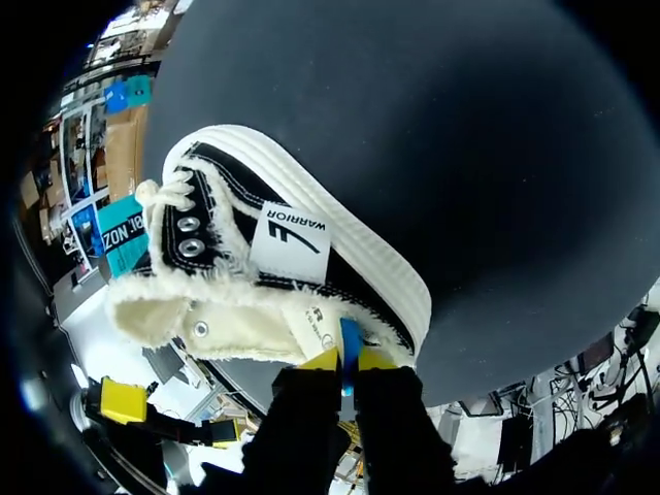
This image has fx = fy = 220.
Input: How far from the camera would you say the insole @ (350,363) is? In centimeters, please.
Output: 8.4 centimeters
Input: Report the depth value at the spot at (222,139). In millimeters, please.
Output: 112 millimeters
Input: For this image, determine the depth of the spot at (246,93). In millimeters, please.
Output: 118 millimeters
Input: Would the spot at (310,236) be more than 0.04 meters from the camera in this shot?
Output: yes
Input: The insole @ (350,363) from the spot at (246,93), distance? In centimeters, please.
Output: 19.5 centimeters
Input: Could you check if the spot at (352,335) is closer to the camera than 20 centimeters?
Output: yes
